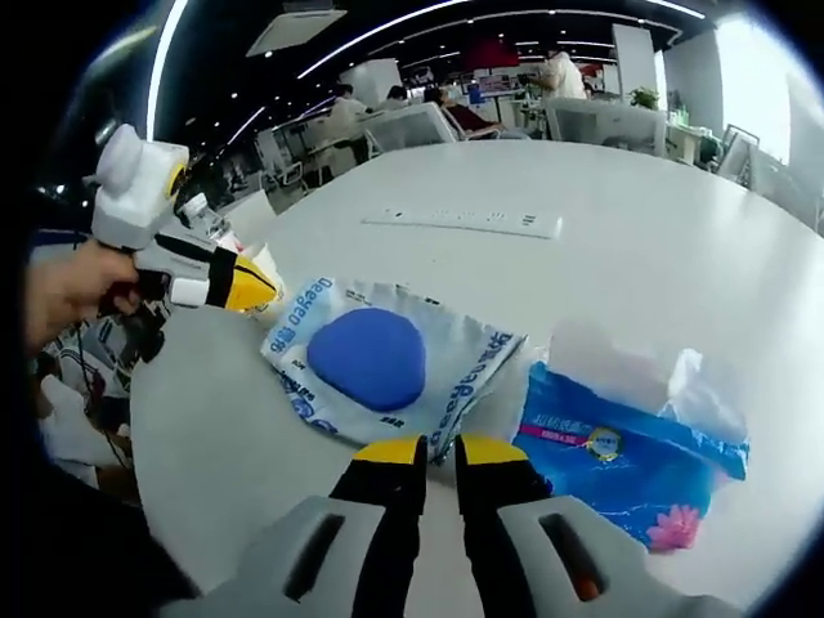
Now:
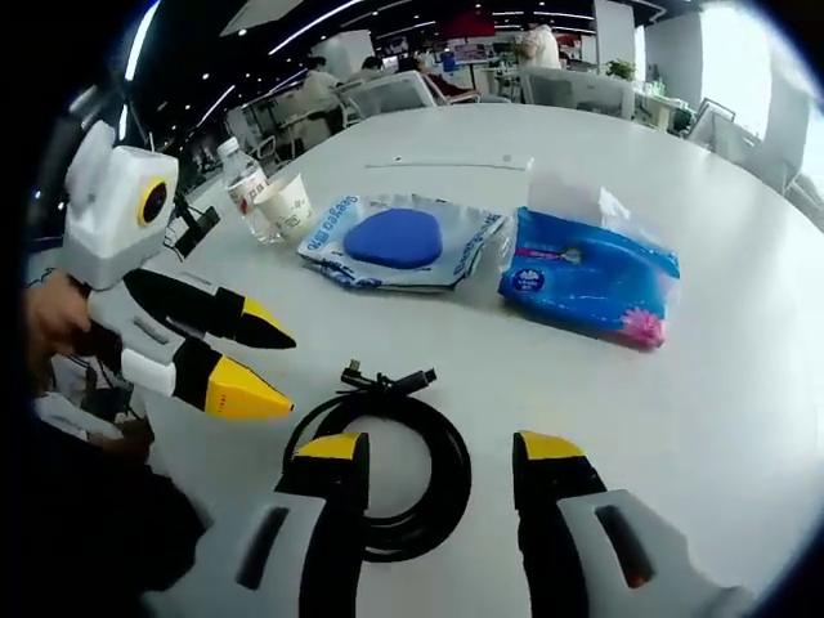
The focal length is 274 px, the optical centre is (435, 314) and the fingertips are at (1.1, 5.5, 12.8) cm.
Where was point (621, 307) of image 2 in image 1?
[655, 513]
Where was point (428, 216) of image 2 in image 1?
[410, 327]
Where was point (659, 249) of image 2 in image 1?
[728, 430]
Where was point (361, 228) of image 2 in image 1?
[328, 332]
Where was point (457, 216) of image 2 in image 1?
[449, 333]
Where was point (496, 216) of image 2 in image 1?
[505, 337]
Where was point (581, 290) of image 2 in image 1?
[607, 495]
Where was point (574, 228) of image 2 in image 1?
[613, 411]
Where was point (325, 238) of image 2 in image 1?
[290, 337]
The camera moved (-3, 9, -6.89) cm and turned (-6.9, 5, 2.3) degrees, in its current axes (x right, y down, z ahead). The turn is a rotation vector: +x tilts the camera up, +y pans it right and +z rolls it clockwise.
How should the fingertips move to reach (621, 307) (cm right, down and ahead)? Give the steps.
Match in image 1: (655, 513)
Lens distortion: too large to triangulate
Depth ≈ 16.4 cm
Right of the camera ≈ 13.4 cm
Down from the camera ≈ -0.6 cm
Offset = (right, down, depth) − fingertips = (13.4, -0.6, 16.4) − (1.1, 5.5, 12.8) = (12.3, -6.1, 3.6) cm
Would the fingertips close on that exact spot? no
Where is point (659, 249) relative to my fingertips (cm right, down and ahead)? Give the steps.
Match in image 1: (728, 430)
Lens distortion: too large to triangulate
Depth ≈ 14.7 cm
Right of the camera ≈ 16.6 cm
Down from the camera ≈ -4.9 cm
Offset = (right, down, depth) − fingertips = (16.6, -4.9, 14.7) − (1.1, 5.5, 12.8) = (15.5, -10.4, 1.9) cm
Would the fingertips close on that exact spot? no
